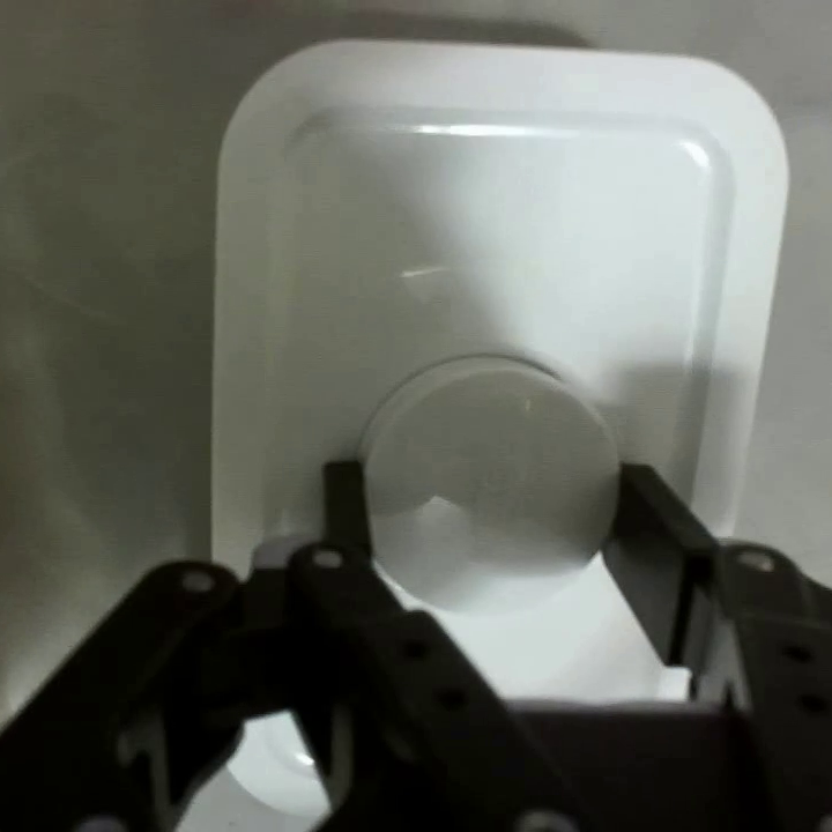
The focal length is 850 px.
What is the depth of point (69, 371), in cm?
21.4
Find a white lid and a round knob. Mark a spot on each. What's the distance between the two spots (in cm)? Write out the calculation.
White lid: pixel (502, 254), depth ~ 16.3 cm
Round knob: pixel (491, 475), depth ~ 16.4 cm
Gap across the image ~ 4.3 cm
Depth gap = 16.4 - 16.3 = 0.1 cm
Total distance = sqrt(gap across the image**2 + depth gap**2) = sqrt(4.3**2 + 0.1**2) = 4.3 cm
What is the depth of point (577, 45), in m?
0.205
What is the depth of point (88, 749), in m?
0.086
